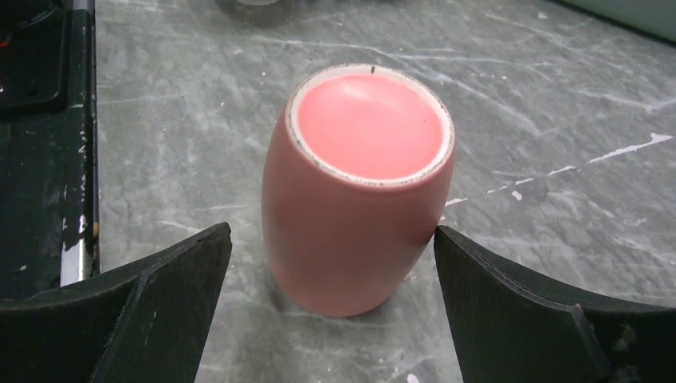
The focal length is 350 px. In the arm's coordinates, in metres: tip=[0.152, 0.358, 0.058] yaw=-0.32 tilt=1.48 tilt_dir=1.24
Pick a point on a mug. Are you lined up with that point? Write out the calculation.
Mug: at (359, 187)
Where the gripper would land if lowered vertically: (330, 233)
Error right in the image ≈ 0.006 m
Error up in the image ≈ -0.011 m (as if seen from straight overhead; perspective puts the point's pixel above the landing spot)
Image right, in the arm's axes = (cos(yaw), sin(yaw)) = (cos(-0.32), sin(-0.32)) = (0.949, -0.315)
Image up, in the arm's axes = (-sin(yaw), cos(yaw)) = (0.315, 0.949)
Move = error right × image right + error up × image up = 0.006 × (0.949, -0.315) + (-0.011) × (0.315, 0.949) = (0.002, -0.012) m
Goal = tip + move = (0.152, 0.358) + (0.002, -0.012) = (0.154, 0.346) m
Distance to move = √(0.002² + (-0.012)²) = 0.012 m
Lined up (within 0.02 m)? 0.012 < 0.02, so yes
